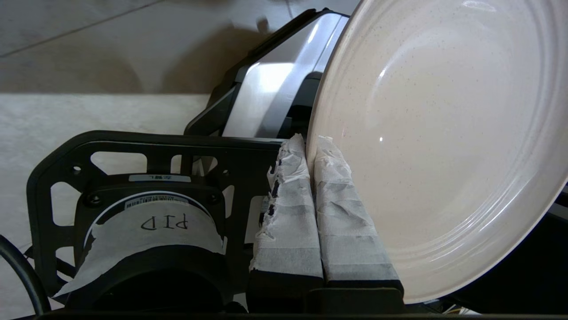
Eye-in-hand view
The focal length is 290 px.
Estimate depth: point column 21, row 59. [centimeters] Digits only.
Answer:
50.8
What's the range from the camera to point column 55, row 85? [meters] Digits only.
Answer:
0.539
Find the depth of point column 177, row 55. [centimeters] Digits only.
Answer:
60.1
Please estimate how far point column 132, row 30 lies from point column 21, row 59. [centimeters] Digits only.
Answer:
19.2
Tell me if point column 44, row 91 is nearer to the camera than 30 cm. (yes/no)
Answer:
No
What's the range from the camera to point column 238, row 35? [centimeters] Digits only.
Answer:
63.1
